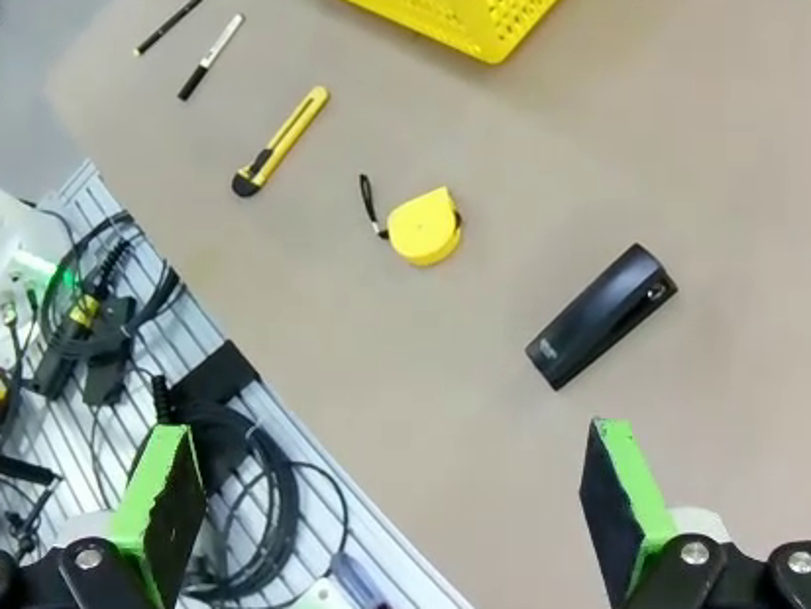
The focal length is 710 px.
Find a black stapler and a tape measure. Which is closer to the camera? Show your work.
Black stapler: pixel (637, 285), depth ~ 46.5 cm
Tape measure: pixel (423, 228), depth ~ 59.5 cm
Comparison: 46.5 < 59.5
Closer: black stapler
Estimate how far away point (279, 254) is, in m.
0.676
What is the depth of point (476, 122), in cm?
65.3
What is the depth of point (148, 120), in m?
0.879
